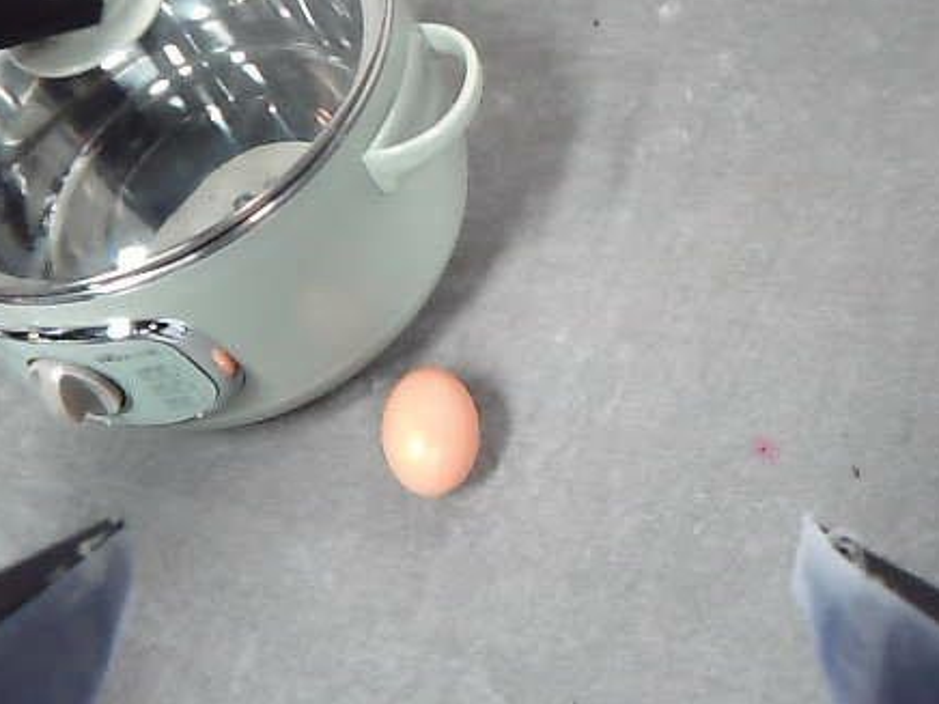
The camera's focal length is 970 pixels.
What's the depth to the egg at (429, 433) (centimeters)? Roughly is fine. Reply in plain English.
The egg at (429, 433) lies at roughly 41 cm from the camera.
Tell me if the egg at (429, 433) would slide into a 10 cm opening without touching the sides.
Yes
